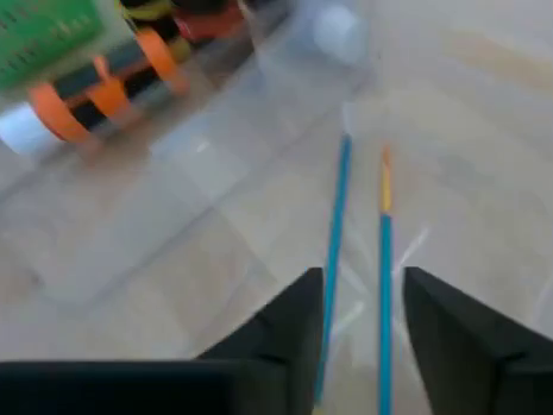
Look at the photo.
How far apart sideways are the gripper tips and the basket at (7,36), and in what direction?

Left: 0.212 m.

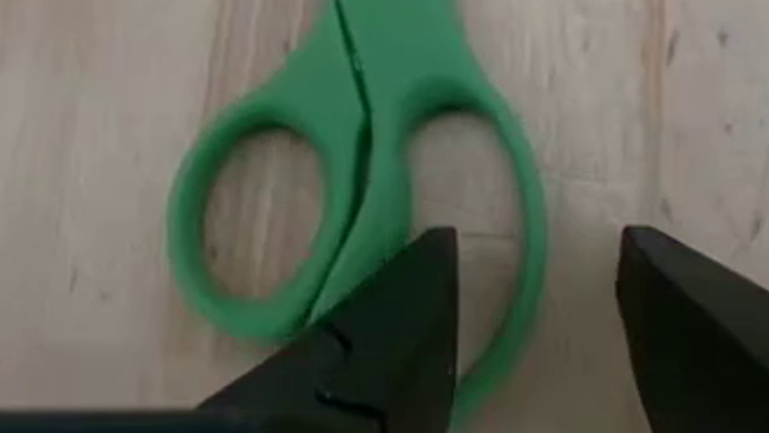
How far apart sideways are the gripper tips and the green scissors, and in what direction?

Left: 0.023 m.

